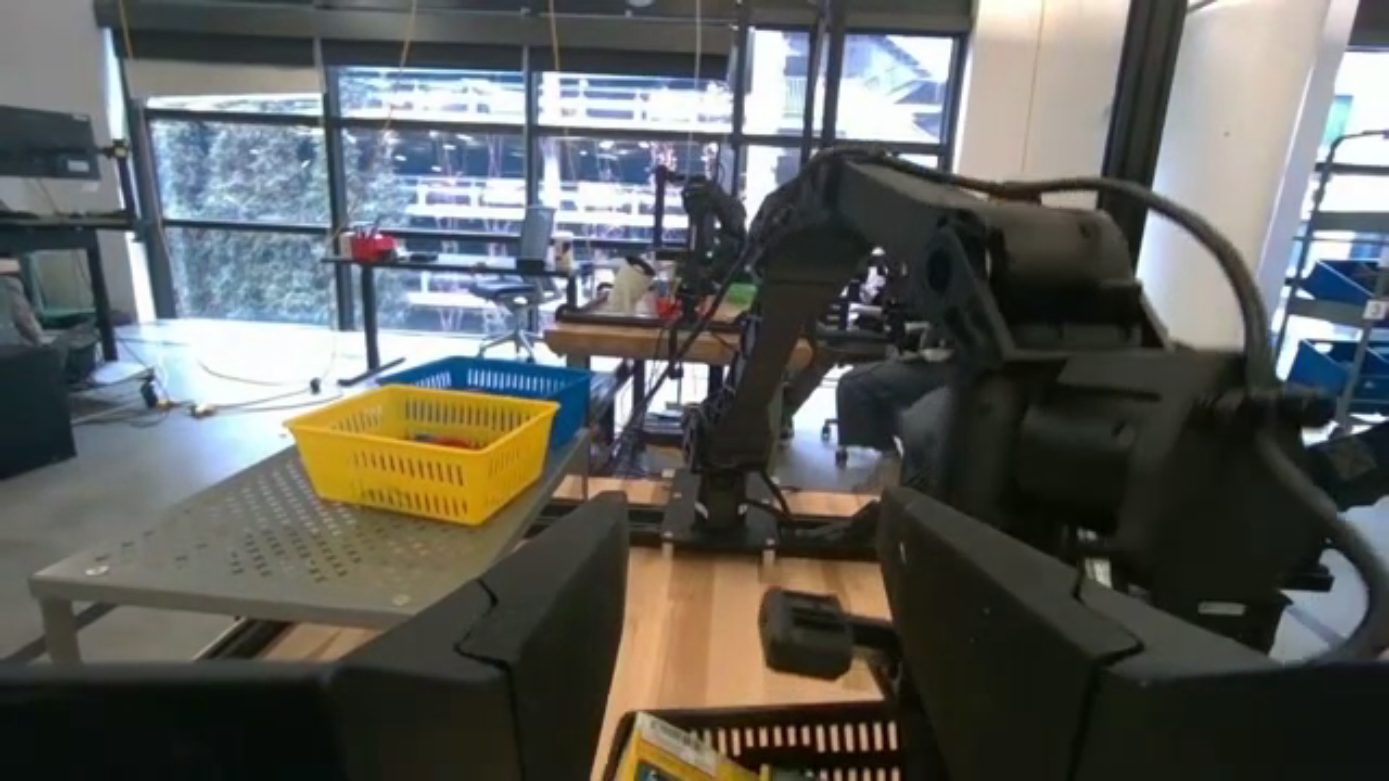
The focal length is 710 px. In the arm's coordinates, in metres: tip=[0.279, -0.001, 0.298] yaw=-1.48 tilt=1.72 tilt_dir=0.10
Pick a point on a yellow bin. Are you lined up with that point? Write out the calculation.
Yellow bin: pixel (378, 463)
Going straight down, the gripper lands: below the image
Gap right in the image ~ -0.215 m
Gap up in the image ~ 0.331 m
Image right, in the arm's axes = (cos(yaw), sin(yaw)) = (cos(-1.48), sin(-1.48)) = (0.091, -0.996)
Image up, in the arm's axes = (-sin(yaw), cos(yaw)) = (0.996, 0.091)
Move = gap right * image right + gap up * image up = -0.215 * (0.091, -0.996) + 0.331 * (0.996, 0.091) = (0.310, 0.244) m
Target = tip + move = (0.279, -0.001) + (0.310, 0.244) = (0.589, 0.243) m
Length of the move = sqrt(0.310**2 + 0.244**2) = 0.395 m
Lined up (within 0.02 m)? 0.395 >= 0.02, so no
